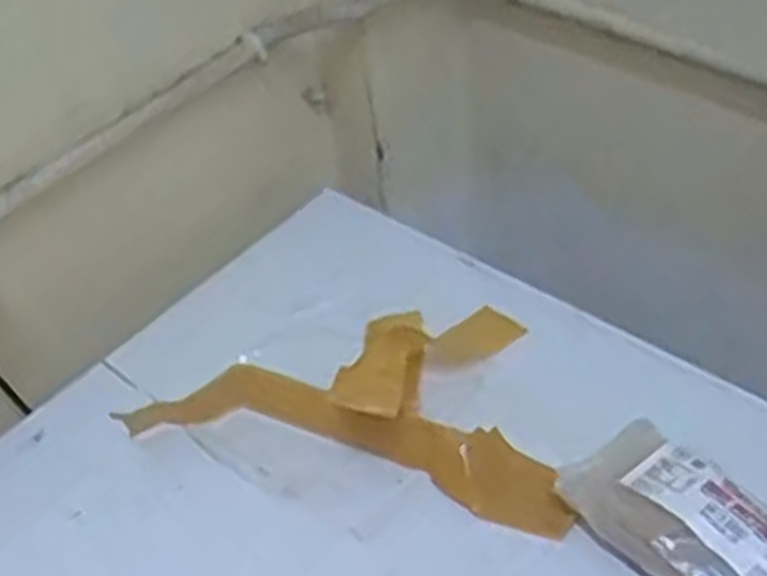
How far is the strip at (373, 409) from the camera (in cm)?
78.2
